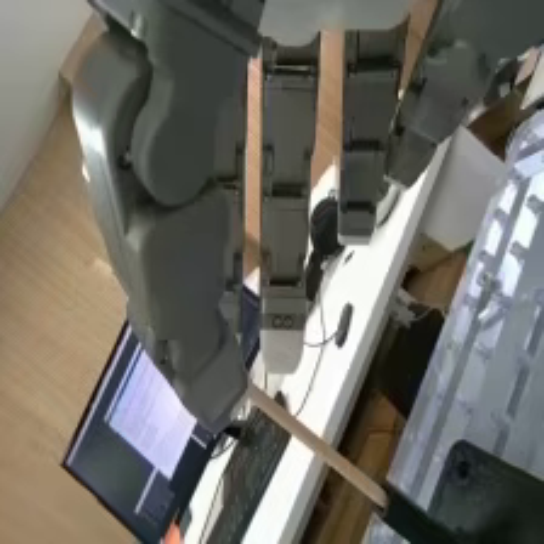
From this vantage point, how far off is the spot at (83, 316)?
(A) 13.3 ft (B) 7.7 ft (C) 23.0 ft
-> B
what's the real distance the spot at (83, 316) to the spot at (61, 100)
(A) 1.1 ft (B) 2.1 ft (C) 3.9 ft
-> C
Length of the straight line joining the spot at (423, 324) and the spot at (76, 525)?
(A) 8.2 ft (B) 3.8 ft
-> A
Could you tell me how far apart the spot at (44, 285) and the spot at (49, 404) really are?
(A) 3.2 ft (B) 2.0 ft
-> B
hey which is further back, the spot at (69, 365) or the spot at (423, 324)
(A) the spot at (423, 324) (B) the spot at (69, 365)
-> B
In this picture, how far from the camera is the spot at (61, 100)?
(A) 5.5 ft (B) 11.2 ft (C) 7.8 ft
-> C
